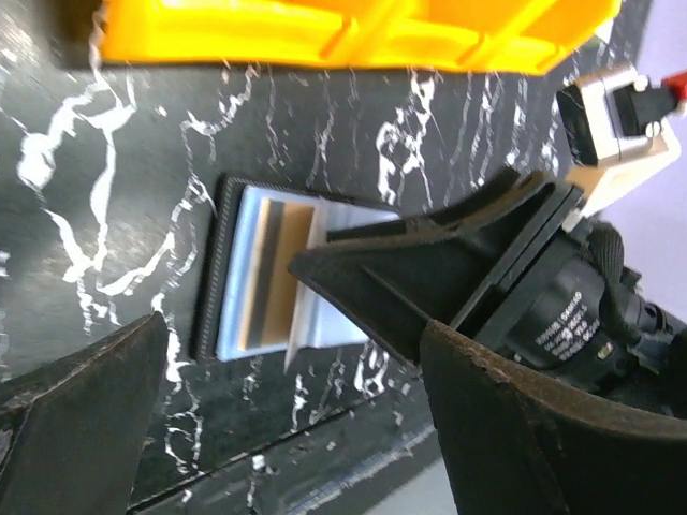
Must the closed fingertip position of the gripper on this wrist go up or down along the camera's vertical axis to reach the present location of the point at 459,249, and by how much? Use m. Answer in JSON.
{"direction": "up", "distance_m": 0.023}

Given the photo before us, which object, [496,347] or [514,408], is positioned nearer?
[514,408]

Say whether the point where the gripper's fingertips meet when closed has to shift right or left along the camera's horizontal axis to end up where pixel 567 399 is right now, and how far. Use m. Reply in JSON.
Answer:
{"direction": "right", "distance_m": 0.055}

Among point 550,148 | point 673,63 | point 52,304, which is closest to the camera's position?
point 52,304

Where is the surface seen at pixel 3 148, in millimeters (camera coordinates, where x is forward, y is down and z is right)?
(161, -41, -127)

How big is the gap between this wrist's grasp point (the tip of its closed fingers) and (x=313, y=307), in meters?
0.149

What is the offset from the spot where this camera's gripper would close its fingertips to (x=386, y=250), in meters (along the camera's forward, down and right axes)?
(0.068, -0.022, 0.037)

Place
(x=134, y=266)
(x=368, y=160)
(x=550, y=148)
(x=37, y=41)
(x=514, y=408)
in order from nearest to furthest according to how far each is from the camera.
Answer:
(x=514, y=408) → (x=37, y=41) → (x=134, y=266) → (x=368, y=160) → (x=550, y=148)

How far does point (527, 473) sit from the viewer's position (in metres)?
0.077

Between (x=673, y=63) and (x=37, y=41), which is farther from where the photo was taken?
(x=673, y=63)

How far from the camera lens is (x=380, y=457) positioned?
425mm

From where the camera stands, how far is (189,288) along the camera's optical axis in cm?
23.6

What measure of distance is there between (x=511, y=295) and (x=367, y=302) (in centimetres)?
6.3

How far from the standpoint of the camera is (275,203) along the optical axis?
0.836 feet

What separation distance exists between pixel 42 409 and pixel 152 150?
159 millimetres

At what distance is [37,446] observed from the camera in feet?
0.220

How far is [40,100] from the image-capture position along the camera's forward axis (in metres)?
0.166

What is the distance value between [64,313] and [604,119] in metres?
0.253

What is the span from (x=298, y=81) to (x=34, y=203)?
0.149 meters

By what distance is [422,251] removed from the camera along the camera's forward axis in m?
0.212

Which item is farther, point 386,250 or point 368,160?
point 368,160

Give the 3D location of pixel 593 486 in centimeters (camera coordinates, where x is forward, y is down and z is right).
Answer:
(6.2, 2.9, 3.2)

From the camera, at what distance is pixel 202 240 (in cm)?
23.4

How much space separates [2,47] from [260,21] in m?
0.095

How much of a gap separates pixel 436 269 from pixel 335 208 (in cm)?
9.9

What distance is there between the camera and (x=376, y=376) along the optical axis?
387mm

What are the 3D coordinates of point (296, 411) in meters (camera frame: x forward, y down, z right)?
(0.324, 0.108, -0.033)
